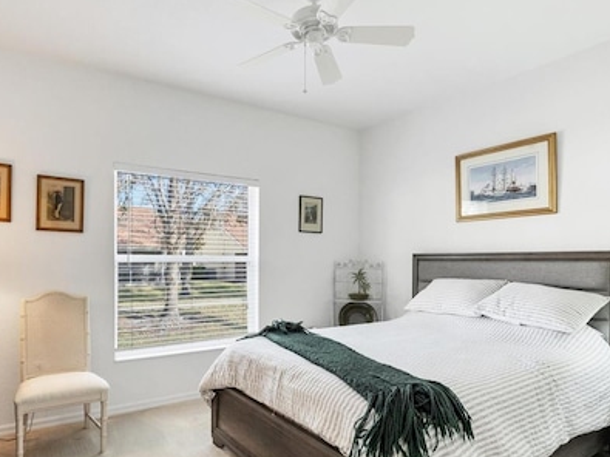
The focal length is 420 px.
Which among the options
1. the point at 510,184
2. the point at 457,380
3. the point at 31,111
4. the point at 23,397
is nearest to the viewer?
the point at 457,380

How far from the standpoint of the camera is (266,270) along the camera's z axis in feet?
13.5

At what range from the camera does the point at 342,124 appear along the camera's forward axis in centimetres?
477

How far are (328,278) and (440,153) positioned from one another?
1.68 metres

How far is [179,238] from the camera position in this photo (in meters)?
3.70

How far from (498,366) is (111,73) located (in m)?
3.39

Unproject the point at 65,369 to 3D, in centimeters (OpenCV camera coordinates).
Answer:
(-167, 98, 272)

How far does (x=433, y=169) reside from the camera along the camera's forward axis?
420 cm

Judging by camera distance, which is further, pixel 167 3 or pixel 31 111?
pixel 31 111

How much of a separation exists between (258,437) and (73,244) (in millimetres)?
2041

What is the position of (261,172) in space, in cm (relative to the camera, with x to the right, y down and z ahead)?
(-44, -54, 415)

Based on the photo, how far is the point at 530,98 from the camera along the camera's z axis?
140 inches

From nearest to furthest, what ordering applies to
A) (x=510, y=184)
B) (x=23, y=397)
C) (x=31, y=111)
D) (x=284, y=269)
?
(x=23, y=397), (x=31, y=111), (x=510, y=184), (x=284, y=269)

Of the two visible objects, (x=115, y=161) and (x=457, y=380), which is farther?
(x=115, y=161)

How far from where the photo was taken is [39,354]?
8.73ft

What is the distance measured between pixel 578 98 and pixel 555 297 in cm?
147

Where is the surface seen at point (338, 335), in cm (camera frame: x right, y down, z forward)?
(22, 74, 283)

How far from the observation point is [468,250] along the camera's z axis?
3853 mm

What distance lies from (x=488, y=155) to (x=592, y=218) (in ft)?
3.09

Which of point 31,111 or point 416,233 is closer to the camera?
point 31,111

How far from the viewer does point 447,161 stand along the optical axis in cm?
408

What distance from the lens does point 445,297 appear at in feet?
11.4

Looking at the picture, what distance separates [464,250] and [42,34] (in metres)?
3.67
